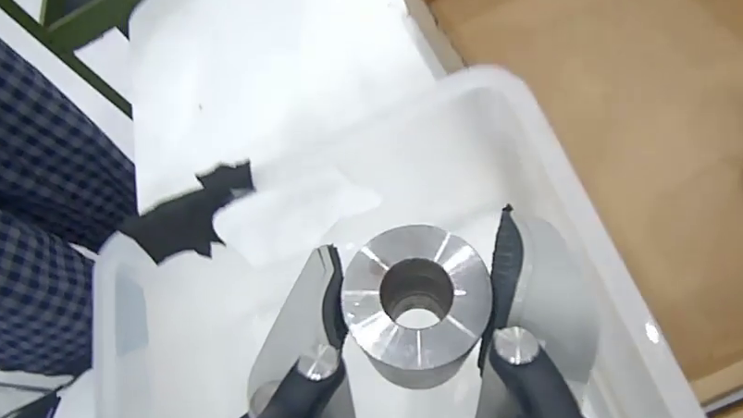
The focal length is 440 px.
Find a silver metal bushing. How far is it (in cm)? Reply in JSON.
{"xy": [414, 267], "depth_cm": 11.4}
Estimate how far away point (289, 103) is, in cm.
33.8
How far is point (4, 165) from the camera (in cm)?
52.8
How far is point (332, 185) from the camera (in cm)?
20.4
